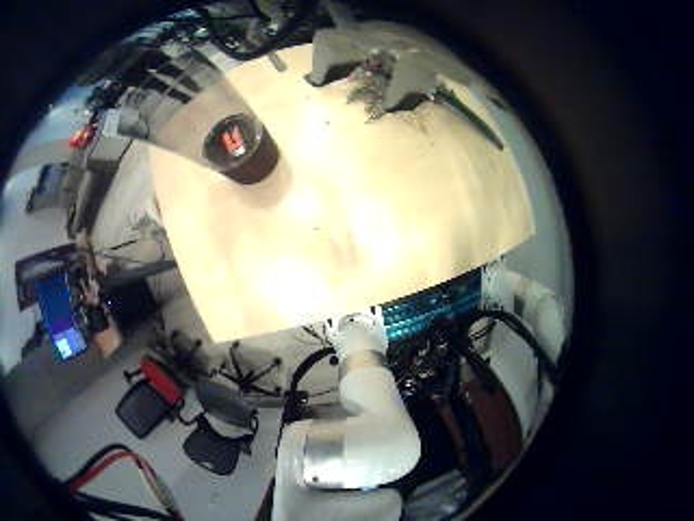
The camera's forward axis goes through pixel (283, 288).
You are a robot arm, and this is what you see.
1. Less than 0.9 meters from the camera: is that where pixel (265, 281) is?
yep
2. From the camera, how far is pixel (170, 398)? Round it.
1.20 meters
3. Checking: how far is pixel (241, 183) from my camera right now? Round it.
0.29 meters
